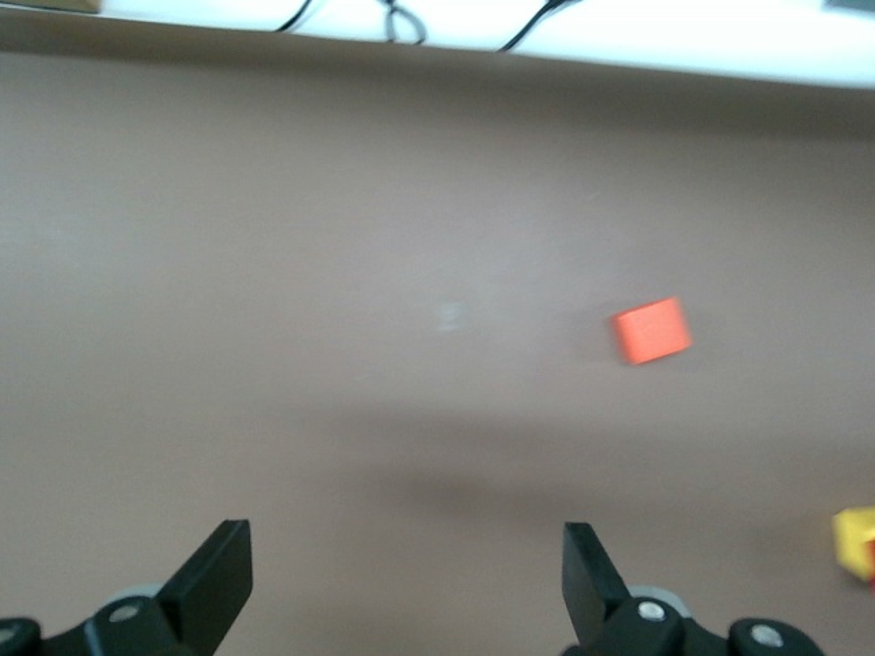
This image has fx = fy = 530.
I need to move sideways to line up with the red block at pixel (651,331), and the move is eight inches right.
Ignoring sideways offset, the red block at pixel (651,331) is ahead of the fingertips along the gripper's pointing direction by thirteen inches.
